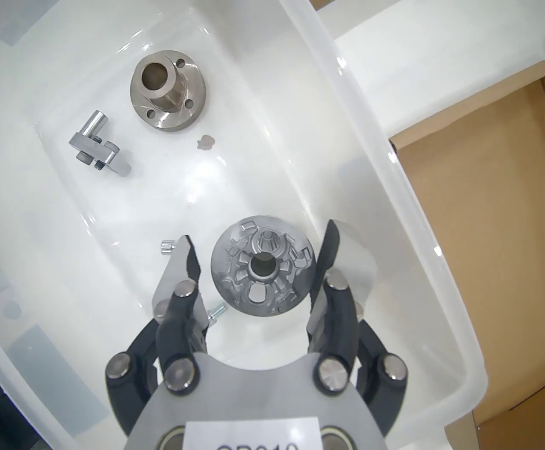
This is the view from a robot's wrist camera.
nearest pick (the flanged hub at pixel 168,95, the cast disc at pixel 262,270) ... The cast disc
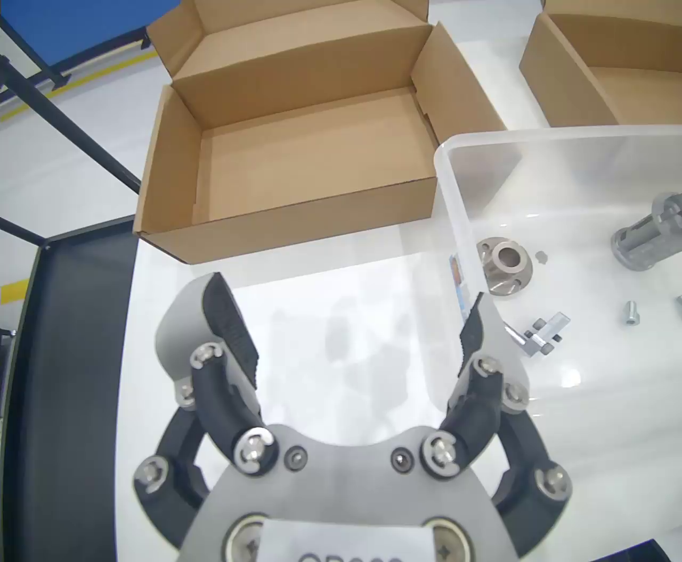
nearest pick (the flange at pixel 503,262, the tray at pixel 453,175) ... The tray
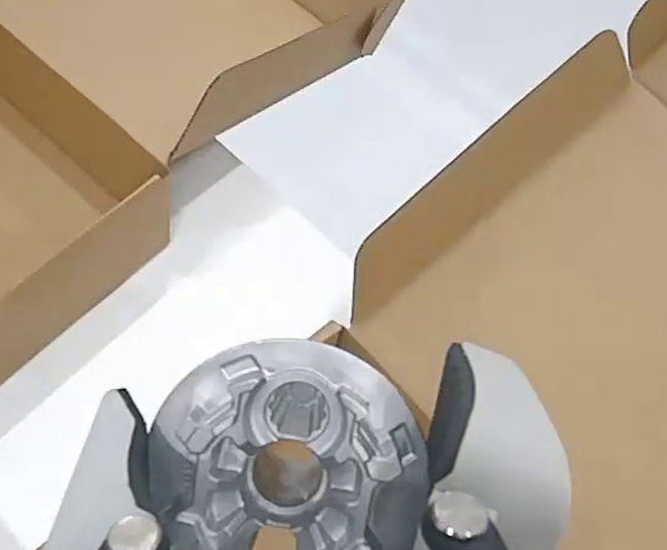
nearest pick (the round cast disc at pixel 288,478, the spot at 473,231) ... The round cast disc at pixel 288,478
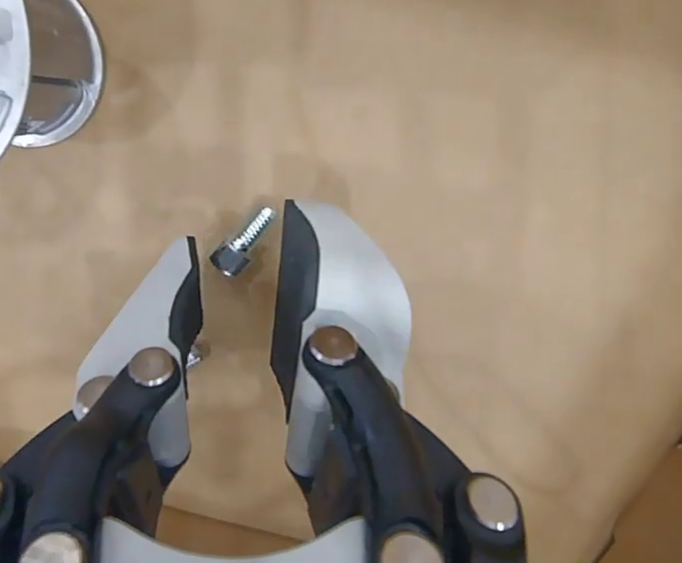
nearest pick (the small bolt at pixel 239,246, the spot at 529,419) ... The small bolt at pixel 239,246
